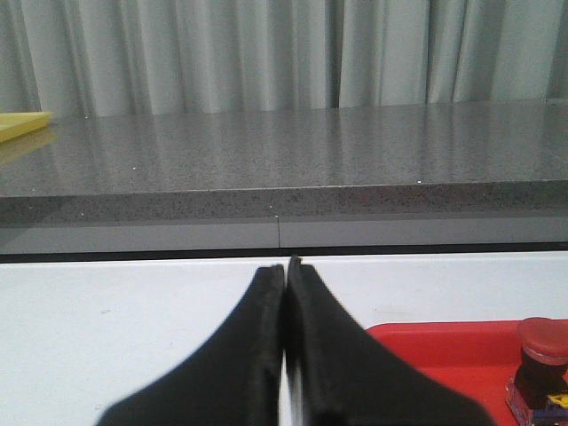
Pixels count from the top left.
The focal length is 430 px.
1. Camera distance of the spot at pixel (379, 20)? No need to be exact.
It's 1022 millimeters away.
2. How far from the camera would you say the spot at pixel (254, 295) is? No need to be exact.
Roughly 103 millimeters.
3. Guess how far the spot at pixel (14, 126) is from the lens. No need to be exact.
Maybe 944 millimeters.
